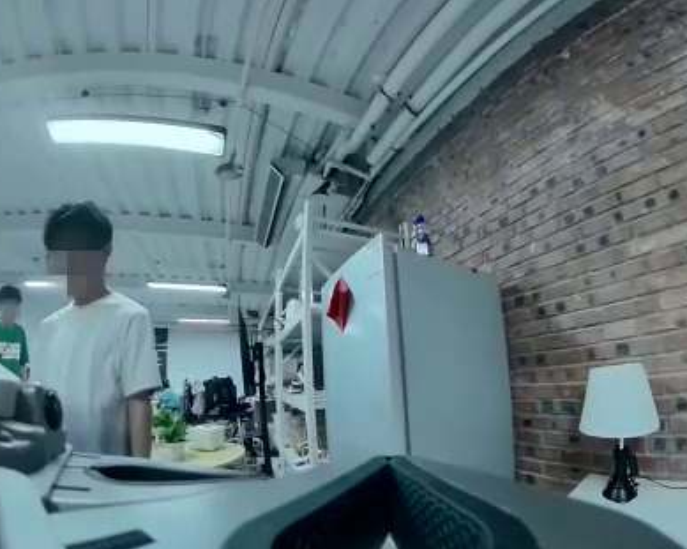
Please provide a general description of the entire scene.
The photo shows an indoor space with a brick wall on the right and a pale ceiling with exposed beams and pipes. A tall refrigerator stands beside white shelving, and a table lamp rests on a white surface near the wall. Two people are on the left, with a potted plant and a cluttered area behind them.
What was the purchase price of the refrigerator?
The photo cannot show that.
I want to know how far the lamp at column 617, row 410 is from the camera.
Around 36.2 cm.
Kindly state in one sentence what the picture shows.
The picture shows a wide-angle view of a room in which people stand on the left, while a refrigerator and a table lamp appear on the right near a brick wall.
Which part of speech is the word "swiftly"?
An adverb.
